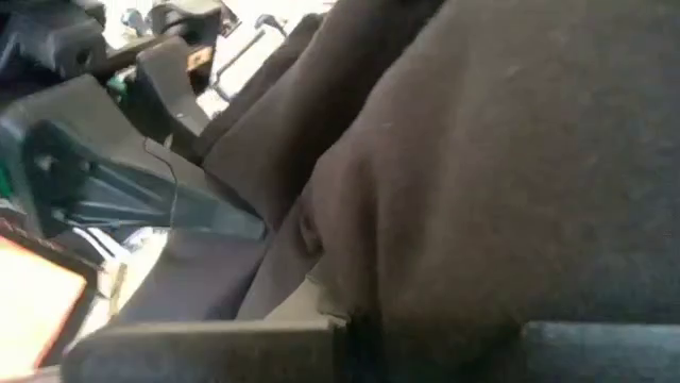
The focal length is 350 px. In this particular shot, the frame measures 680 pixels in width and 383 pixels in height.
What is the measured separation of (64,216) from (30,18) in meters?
0.07

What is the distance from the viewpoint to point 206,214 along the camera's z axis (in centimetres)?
13.9

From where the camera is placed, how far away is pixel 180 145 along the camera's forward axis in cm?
15.8

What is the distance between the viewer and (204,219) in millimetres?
141

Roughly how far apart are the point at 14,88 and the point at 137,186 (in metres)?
0.05

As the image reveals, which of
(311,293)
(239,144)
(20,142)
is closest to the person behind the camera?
(311,293)

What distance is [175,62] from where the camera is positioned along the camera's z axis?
164mm

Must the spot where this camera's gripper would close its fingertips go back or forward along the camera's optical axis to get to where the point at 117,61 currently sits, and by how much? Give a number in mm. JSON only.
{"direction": "forward", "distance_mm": 36}

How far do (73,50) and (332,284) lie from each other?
0.429 feet

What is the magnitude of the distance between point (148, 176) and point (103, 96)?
3.2cm

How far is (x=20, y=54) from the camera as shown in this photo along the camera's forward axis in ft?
0.40

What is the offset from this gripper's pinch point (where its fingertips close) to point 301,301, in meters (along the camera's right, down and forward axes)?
(-0.018, 0.001, -0.046)

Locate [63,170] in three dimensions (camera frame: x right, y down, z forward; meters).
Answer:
(-0.095, -0.008, 0.117)

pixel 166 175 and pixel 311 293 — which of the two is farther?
pixel 166 175

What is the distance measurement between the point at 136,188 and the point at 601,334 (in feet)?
0.46

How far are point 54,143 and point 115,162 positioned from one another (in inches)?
0.69

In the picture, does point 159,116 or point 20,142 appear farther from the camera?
point 159,116

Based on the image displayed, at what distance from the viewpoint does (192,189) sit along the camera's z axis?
134 mm

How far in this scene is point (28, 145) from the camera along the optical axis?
107 mm

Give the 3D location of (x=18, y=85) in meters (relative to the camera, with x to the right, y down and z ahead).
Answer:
(-0.114, -0.038, 0.121)

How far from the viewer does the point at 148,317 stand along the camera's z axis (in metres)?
0.15

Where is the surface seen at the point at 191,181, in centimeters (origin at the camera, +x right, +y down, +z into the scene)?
(-5.8, -0.5, 13.5)

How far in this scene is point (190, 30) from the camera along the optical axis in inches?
7.03

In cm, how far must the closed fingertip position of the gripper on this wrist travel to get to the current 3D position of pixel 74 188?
10.9

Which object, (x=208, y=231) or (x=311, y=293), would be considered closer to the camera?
(x=311, y=293)

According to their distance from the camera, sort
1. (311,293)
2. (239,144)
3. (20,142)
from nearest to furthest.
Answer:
(311,293) → (20,142) → (239,144)
